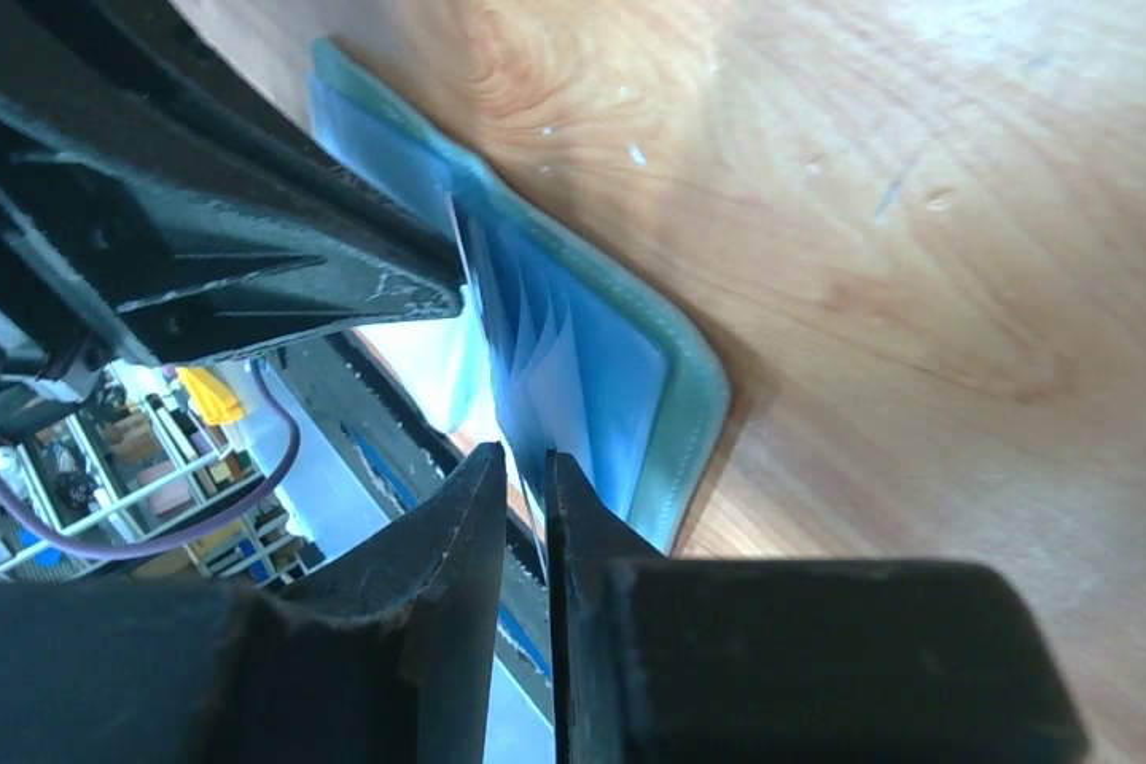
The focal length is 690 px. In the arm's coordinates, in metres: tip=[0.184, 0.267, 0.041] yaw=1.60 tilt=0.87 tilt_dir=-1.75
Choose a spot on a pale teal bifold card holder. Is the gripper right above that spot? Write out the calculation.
Pale teal bifold card holder: at (610, 389)
Where the gripper would land: (591, 418)
Error right in the picture ≈ 0.004 m
Error up in the picture ≈ 0.012 m
Picture right, in the arm's axes = (cos(yaw), sin(yaw)) = (cos(1.60), sin(1.60)) = (-0.029, 1.000)
Picture up, in the arm's axes = (-sin(yaw), cos(yaw)) = (-1.000, -0.029)
Move = error right × picture right + error up × picture up = 0.004 × (-0.029, 1.000) + 0.012 × (-1.000, -0.029) = (-0.012, 0.004) m
Goal = tip + move = (0.184, 0.267) + (-0.012, 0.004) = (0.172, 0.271) m
Length of the move = √((-0.012)² + 0.004²) = 0.013 m
Lined up (within 0.02 m)? 0.013 < 0.02, so yes
